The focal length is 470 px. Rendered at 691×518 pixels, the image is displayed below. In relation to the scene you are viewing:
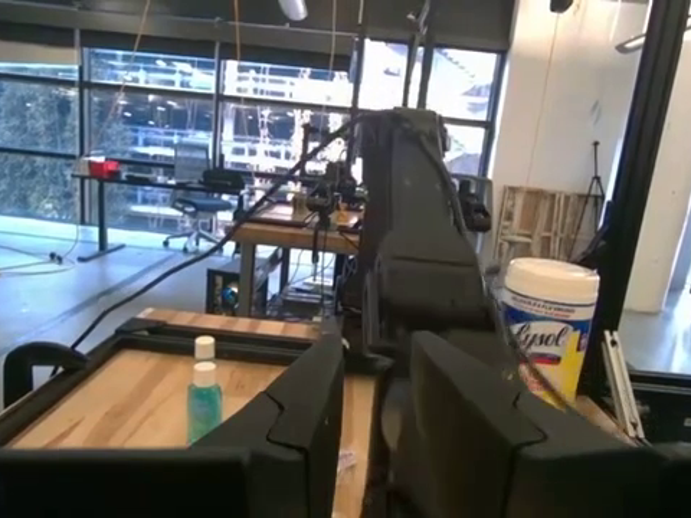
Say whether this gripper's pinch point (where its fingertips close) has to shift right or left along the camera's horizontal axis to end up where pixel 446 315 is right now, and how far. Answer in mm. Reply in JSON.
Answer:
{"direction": "right", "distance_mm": 50}

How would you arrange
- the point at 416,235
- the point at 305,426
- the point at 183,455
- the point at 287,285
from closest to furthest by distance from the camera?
the point at 183,455, the point at 305,426, the point at 416,235, the point at 287,285

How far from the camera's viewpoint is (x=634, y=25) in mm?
4348

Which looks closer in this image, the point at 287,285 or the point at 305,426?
the point at 305,426

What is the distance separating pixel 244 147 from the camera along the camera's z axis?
183.60 inches

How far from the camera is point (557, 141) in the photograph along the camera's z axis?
4618 mm

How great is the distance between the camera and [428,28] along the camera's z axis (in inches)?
76.03

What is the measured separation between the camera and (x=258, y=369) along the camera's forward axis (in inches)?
27.36

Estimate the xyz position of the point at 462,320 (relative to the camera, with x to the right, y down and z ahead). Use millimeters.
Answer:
(68, 35, 270)

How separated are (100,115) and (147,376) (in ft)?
15.99

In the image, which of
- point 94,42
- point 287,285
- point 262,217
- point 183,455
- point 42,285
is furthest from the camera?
point 94,42

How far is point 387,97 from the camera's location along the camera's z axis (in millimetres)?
4553

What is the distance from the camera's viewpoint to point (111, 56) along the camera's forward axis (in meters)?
4.55

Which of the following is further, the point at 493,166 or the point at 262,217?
the point at 493,166

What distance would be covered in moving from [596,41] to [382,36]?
6.599 feet

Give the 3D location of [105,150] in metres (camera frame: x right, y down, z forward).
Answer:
(-2.460, -1.114, 4.727)

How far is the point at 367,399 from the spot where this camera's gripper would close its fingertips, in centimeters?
55.7

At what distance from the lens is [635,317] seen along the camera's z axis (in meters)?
4.14

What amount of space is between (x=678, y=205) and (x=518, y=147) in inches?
57.51

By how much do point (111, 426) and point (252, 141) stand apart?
14.454 feet

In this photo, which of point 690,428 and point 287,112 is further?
point 287,112

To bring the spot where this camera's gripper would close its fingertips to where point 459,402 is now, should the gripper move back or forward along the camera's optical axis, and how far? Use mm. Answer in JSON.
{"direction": "back", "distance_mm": 33}

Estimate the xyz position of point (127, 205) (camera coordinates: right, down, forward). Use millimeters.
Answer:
(-2249, -555, 4757)

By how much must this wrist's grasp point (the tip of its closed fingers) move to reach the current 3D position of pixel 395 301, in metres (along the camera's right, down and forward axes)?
(0.020, 0.004, 0.157)

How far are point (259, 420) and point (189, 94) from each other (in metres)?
5.07

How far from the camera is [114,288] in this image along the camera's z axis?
11.876ft

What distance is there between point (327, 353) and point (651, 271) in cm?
477.9
